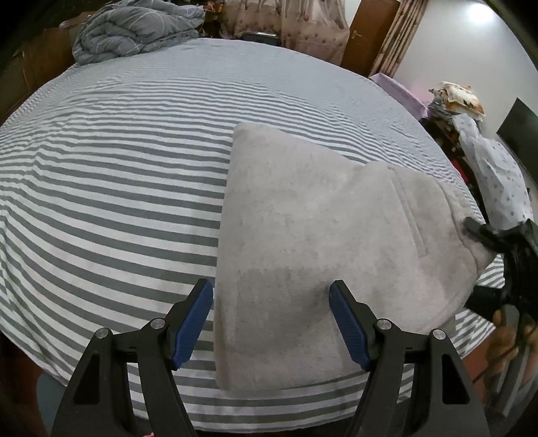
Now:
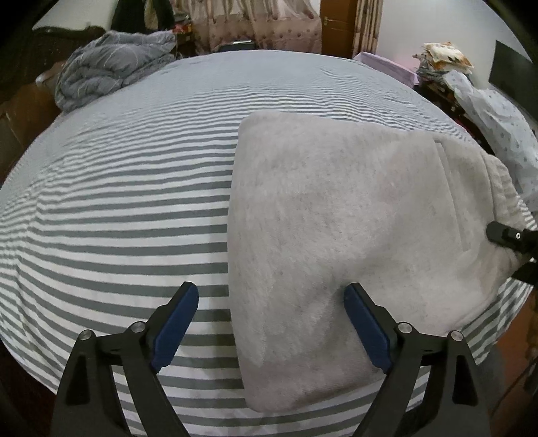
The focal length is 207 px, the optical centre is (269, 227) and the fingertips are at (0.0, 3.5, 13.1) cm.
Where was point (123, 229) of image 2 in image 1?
[126, 206]
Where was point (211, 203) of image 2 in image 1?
[214, 198]
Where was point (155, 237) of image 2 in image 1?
[158, 220]
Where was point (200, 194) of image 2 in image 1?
[205, 188]
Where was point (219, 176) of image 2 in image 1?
[224, 174]
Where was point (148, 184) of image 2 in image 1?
[156, 166]
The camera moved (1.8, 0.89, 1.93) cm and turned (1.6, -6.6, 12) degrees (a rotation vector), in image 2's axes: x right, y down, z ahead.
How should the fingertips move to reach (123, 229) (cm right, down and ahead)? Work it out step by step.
Match in image 1: (126, 206)
Lens distortion: too large to triangulate
Depth by eye ≈ 15.4 cm
Right of the camera ≈ -13.2 cm
Down from the camera ≈ 0.2 cm
From the fingertips = (right, down, depth) − fingertips = (-13.2, 0.2, 15.4) − (0.0, 3.5, 13.1) = (-13.2, -3.3, 2.3) cm
Between the fingers? no
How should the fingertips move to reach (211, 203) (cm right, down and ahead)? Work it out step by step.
Match in image 1: (214, 198)
Lens distortion: small
With the camera's turn undone = (214, 198) rotated by (-1.6, 6.6, -12) degrees = (235, 214)
Parallax in x = 235 − 211 = 24 px
Pixels from centre = 235 − 269 = -34 px
Depth = (focal length × move right − pixels from centre × move ahead) / parallax = (207 × 1.8 − (-34) × 1.93) / 24 = (372.6 − (-65.62)) / 24 = 438.22 / 24 = 18.3 cm
Right of the camera ≈ -5.3 cm
Down from the camera ≈ -2.2 cm
From the fingertips = (right, down, depth) − fingertips = (-5.3, -2.2, 18.3) − (0.0, 3.5, 13.1) = (-5.3, -5.7, 5.2) cm
Between the fingers? no
